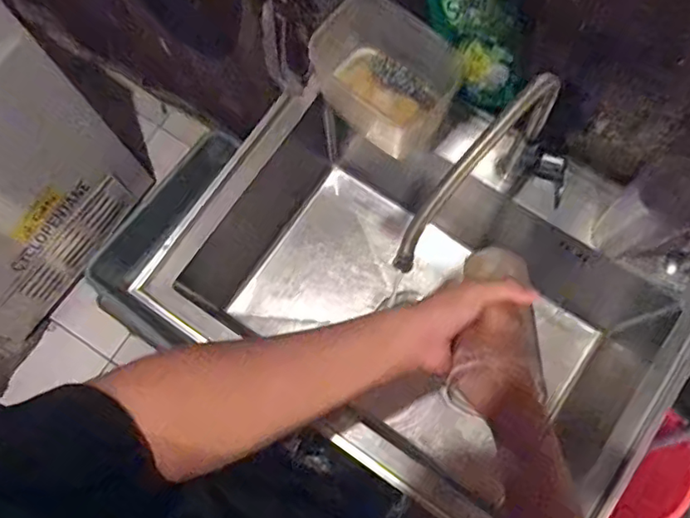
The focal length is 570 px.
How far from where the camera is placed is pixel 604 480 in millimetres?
640

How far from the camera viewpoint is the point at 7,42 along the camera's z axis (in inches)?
35.84

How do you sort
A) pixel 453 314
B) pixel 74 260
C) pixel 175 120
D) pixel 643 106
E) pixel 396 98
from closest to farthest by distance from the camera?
1. pixel 453 314
2. pixel 643 106
3. pixel 396 98
4. pixel 74 260
5. pixel 175 120

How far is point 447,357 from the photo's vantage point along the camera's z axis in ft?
1.61

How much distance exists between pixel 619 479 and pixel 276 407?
44.8 centimetres

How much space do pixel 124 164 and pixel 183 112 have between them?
307 millimetres

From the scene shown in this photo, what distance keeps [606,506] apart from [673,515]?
1.903 feet

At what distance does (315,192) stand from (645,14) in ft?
1.75

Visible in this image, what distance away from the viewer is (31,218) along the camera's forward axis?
1180mm

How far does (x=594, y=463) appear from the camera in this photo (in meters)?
0.66

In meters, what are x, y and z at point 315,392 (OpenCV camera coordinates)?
(-0.022, 0.102, 0.428)

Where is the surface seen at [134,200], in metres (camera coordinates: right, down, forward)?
(-0.522, -0.140, 1.414)

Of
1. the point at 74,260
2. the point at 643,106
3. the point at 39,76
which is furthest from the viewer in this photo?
the point at 74,260

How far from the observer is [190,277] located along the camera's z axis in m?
0.83

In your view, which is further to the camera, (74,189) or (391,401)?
(74,189)

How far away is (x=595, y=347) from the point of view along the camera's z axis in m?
0.87

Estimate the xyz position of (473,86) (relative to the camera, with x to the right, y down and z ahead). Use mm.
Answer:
(156, -208, 714)

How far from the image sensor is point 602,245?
28.44 inches

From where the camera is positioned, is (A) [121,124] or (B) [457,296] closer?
(B) [457,296]

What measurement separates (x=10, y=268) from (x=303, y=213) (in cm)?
71.1

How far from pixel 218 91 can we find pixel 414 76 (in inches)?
36.42

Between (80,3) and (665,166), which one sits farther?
(80,3)

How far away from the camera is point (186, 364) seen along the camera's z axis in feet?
1.31
